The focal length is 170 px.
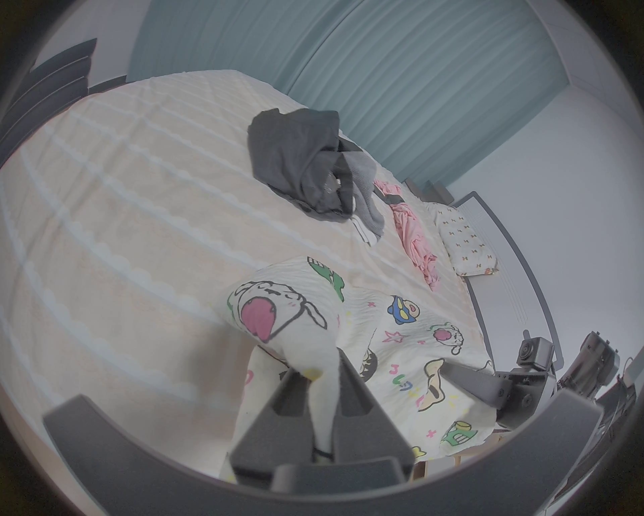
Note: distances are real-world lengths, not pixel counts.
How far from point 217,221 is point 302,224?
14.0 cm

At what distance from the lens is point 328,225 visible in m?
0.344

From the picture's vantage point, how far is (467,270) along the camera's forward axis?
887 mm

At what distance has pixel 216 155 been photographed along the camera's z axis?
25.7 cm

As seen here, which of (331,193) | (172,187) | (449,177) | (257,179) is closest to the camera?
(172,187)

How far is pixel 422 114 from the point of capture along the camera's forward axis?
1023 mm

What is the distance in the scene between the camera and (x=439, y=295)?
54.3 cm

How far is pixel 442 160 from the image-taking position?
1.331 metres

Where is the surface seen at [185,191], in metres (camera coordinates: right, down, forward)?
(-0.185, -0.092, 0.193)

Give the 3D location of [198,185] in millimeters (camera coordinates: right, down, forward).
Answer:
(-177, -106, 209)

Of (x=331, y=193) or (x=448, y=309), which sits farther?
(x=448, y=309)

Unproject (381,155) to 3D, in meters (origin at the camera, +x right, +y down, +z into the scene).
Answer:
(0.543, -0.919, 1.368)

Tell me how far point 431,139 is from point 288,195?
5.364 feet

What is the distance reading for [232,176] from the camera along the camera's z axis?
0.257 m

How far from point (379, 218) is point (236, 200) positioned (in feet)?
0.996

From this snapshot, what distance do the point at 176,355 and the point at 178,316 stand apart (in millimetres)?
36

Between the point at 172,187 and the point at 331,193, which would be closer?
the point at 172,187

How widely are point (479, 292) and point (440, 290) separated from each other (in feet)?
2.445

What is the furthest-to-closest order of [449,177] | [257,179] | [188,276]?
[449,177], [257,179], [188,276]

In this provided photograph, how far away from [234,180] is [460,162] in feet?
6.609

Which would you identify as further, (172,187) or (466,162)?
(466,162)

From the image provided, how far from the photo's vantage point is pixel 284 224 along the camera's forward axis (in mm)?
274

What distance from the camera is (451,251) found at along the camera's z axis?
0.954 metres
